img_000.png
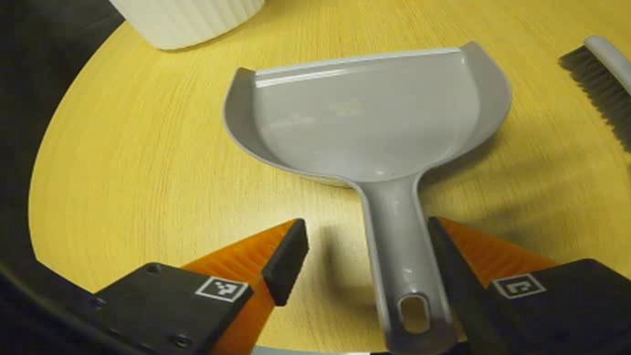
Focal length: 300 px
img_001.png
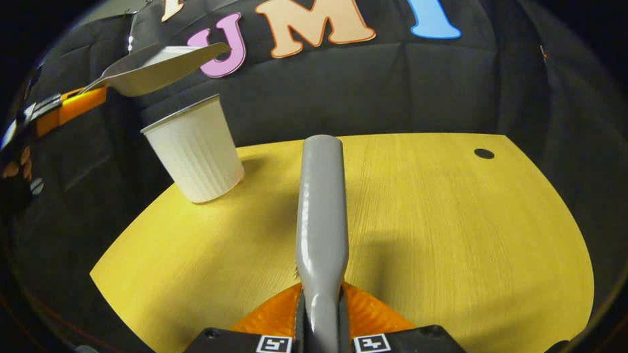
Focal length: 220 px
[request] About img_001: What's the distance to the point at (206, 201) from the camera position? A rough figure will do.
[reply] 401 mm
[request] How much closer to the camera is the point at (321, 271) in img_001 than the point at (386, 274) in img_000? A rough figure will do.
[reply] 24 mm
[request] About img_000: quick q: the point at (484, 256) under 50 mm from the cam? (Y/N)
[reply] N
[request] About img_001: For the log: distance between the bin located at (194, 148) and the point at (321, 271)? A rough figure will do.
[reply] 346 mm
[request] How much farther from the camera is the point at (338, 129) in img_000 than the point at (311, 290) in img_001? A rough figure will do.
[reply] 98 mm
